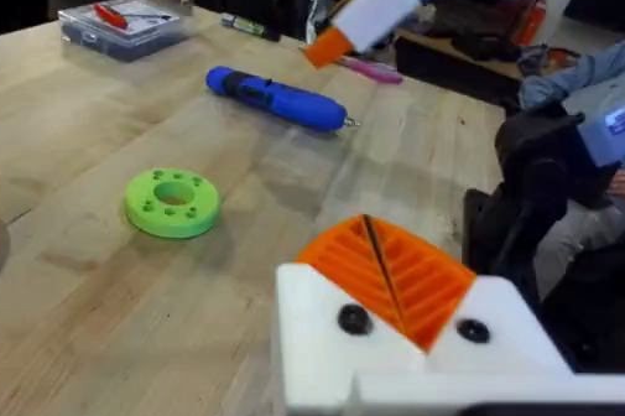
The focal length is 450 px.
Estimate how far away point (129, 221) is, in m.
0.413
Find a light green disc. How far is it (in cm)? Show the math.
Position in the image: (172, 198)
Edge pixels: (124, 203), (218, 203)
Size in the image = 218 − 124 = 94 px
Physical size ≈ 8.6 cm
Distance from the camera = focal length × physical size / size in the image = 450 × 8.6 / 94 = 41.2 cm
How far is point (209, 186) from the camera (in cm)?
44.7
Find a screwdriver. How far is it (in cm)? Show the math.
Position in the image: (310, 109)
Edge pixels: (207, 75), (356, 124)
Size in the image = √((356 − 207)² + (124 − 75)²) = 157 px
Physical size ≈ 23.3 cm
Distance from the camera = focal length × physical size / size in the image = 450 × 23.3 / 157 = 66.8 cm
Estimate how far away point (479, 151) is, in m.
0.694
